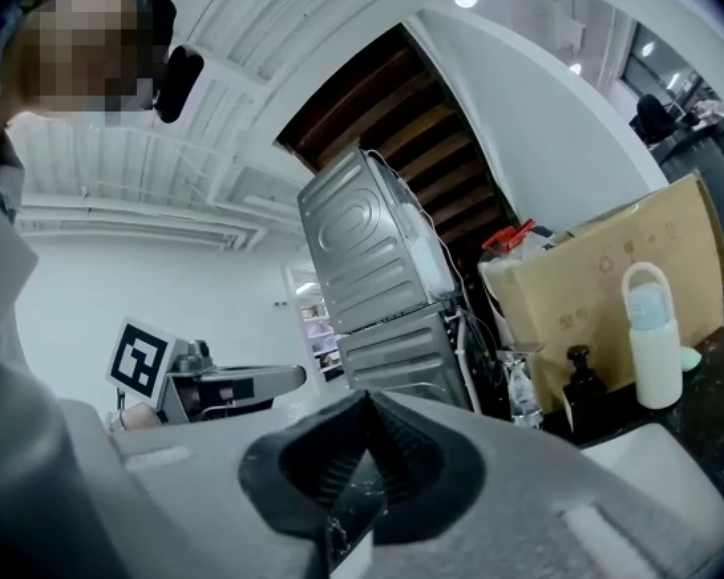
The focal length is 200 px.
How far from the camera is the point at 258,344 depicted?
77.95 inches

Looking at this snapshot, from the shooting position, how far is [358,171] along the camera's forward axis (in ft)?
2.74

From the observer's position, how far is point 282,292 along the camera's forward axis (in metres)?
2.50

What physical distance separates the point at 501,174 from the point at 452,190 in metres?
0.54

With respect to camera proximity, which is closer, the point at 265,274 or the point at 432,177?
the point at 432,177

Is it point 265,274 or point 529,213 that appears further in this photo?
point 265,274

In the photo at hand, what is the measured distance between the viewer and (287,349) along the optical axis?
7.304ft

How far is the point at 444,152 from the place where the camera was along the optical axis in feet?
4.61

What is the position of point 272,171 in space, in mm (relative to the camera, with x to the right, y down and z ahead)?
(-784, -1036, 1538)

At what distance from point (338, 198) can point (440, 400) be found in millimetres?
961

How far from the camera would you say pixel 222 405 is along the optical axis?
0.15 m

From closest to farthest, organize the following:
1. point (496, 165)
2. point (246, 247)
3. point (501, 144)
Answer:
point (501, 144), point (496, 165), point (246, 247)

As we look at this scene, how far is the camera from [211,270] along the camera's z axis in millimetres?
1878

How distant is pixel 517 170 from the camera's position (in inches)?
46.61

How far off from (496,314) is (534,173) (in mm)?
963

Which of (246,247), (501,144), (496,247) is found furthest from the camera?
(246,247)

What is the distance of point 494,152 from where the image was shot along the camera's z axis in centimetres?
139.0

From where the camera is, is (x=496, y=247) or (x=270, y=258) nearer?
(x=496, y=247)

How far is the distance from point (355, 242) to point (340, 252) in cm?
8.9

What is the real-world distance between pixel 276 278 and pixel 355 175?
2.02m

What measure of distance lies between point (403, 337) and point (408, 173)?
1500 mm

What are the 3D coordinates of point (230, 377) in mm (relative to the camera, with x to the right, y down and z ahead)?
(-119, 79, 153)

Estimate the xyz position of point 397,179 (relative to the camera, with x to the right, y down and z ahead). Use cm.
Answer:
(20.4, -63.0, 105.8)
